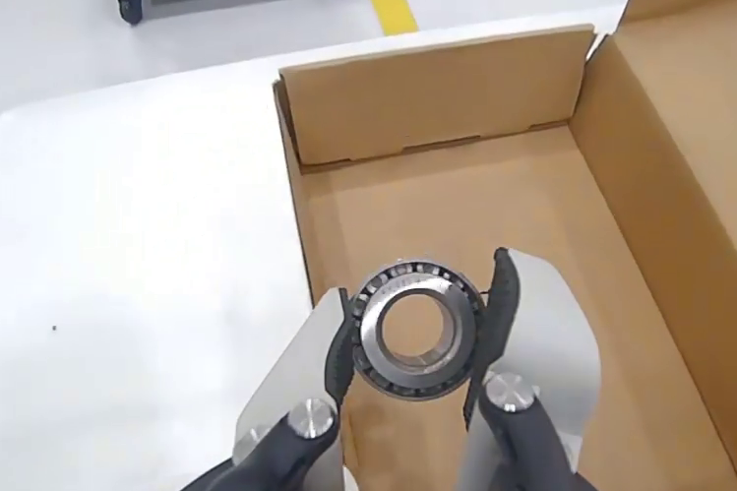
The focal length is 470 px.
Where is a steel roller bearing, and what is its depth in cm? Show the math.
Pixel: (424, 376)
Edges: (398, 396), (427, 259)
Size in the image = sqrt((427 - 398)^2 + (396 - 259)^2) = 140 px
Actual size ≈ 3.7 cm
Depth = focal length * actual size / size in the image = 470 * 3.7 / 140 = 12.4 cm
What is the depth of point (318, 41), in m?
1.223
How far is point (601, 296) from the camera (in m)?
0.286
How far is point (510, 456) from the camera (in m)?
0.078
